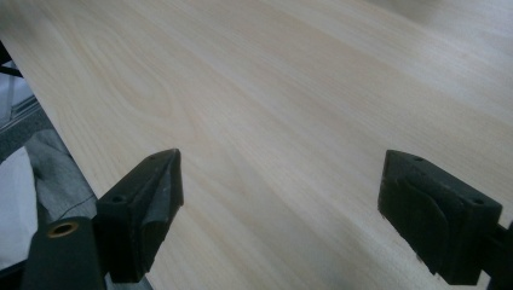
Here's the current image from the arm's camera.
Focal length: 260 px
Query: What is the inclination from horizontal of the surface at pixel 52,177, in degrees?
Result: roughly 14°
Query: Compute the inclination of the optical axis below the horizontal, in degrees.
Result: roughly 60°
